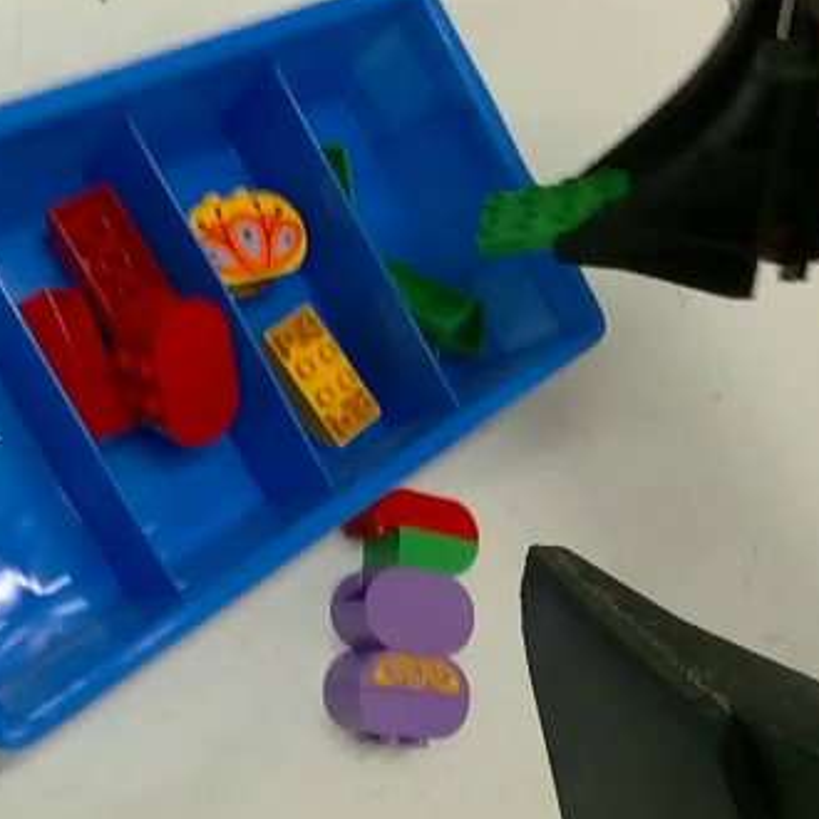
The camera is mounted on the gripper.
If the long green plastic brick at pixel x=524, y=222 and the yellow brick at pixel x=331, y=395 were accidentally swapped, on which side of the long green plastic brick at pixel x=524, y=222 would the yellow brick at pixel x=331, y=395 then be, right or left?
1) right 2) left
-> 1)
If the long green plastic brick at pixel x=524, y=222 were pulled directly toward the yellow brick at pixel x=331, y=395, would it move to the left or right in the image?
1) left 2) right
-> 1)
